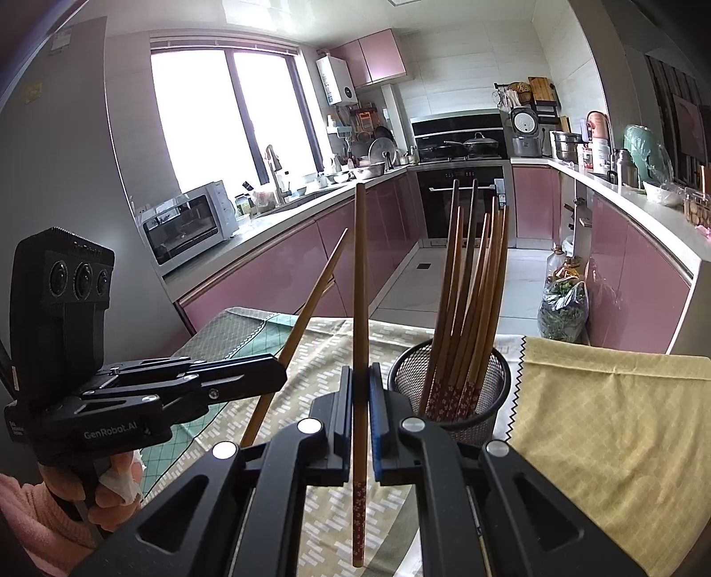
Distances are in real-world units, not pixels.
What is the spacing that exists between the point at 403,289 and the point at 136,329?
1.71m

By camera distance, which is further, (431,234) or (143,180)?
(431,234)

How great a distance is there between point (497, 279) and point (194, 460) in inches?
15.18

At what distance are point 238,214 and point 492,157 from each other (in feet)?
6.56

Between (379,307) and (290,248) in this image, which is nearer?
(290,248)

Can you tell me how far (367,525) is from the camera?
0.18 metres

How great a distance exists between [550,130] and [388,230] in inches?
75.44

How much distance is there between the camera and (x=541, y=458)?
0.18m

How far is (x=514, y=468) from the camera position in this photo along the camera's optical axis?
0.06m

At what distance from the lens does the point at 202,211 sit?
0.87 meters

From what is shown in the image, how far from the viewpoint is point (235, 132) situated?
1435 millimetres

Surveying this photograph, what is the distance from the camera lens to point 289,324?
0.47 m

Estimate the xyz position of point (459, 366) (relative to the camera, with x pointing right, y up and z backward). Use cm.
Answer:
(7.9, -4.6, -19.9)

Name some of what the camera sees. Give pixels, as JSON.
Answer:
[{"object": "tabletop", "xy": [613, 421]}, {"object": "mesh holder", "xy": [487, 428]}]

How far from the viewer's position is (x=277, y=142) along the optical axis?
181.2 centimetres

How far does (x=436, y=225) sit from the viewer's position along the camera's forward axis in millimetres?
2335

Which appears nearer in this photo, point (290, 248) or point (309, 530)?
point (309, 530)

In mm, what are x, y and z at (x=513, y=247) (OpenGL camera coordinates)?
(1373, 531, -2095)
